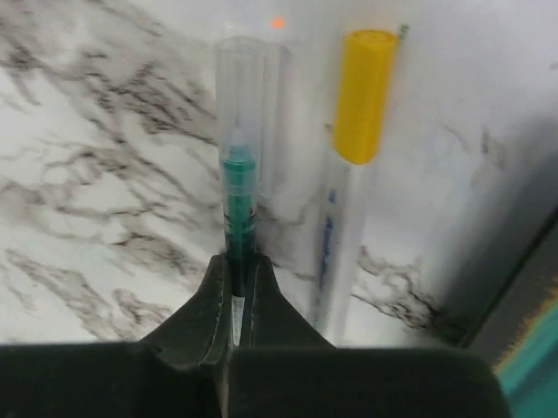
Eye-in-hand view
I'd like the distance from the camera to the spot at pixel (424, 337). approximately 6.8in
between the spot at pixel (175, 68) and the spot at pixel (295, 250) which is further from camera the spot at pixel (295, 250)
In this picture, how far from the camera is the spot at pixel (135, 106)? approximately 4.6in
